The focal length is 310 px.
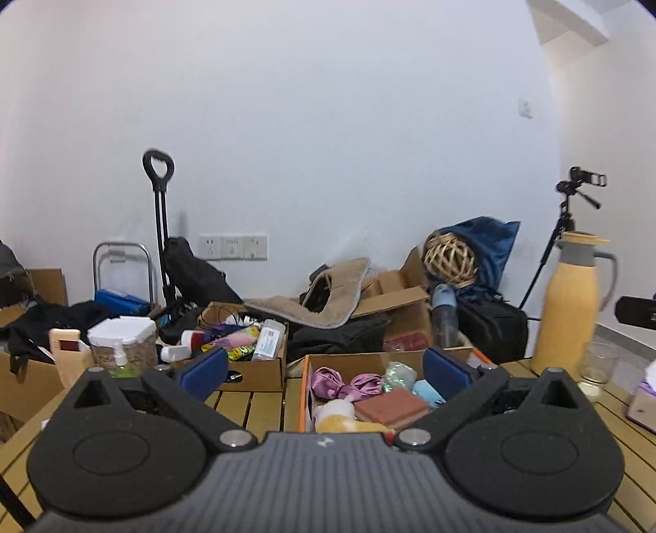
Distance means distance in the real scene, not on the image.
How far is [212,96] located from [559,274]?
47.28 inches

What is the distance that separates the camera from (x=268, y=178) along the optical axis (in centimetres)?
102.7

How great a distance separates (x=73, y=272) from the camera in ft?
3.260

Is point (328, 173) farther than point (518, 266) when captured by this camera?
No

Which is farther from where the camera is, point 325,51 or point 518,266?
point 518,266

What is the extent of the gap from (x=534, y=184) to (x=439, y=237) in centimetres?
62.7

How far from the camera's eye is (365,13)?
91.7cm

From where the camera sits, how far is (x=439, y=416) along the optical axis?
0.221 ft

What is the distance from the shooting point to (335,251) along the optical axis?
1.092 metres

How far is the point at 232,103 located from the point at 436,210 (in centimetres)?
86.2

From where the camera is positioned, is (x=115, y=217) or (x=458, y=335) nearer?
(x=458, y=335)

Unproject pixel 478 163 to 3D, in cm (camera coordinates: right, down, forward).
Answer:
(61.8, -44.8, 107.7)

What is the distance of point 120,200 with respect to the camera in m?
0.974

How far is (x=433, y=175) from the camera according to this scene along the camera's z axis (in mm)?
1072

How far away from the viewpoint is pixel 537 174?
1.105 metres

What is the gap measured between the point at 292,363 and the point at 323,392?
0.163m

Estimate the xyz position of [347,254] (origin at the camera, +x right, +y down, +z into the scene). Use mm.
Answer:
(76, -67, 1097)

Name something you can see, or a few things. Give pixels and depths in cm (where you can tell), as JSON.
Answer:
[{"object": "tripod", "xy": [561, 229]}, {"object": "orange-edged cardboard box", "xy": [305, 389], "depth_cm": 41.6}, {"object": "glass", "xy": [596, 365]}, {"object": "glittery green pouch", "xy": [399, 375], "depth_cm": 48.6}, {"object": "purple satin scrunchie", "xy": [365, 387], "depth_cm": 46.9}, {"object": "yellow thermos jug", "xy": [568, 311], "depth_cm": 45.3}]
